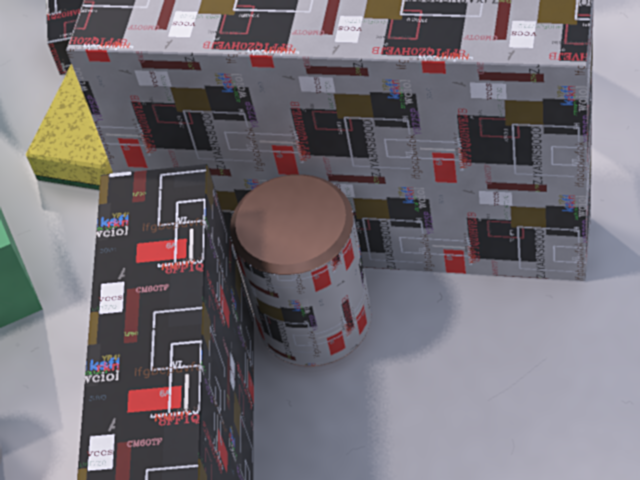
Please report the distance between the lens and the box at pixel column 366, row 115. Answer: Around 894mm.
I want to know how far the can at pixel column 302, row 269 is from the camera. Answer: Around 895mm.
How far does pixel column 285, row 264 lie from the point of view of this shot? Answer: Around 895mm.
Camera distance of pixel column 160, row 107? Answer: Around 919mm.
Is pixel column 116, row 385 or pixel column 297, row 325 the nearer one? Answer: Pixel column 116, row 385.
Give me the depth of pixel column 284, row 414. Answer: Around 963mm.
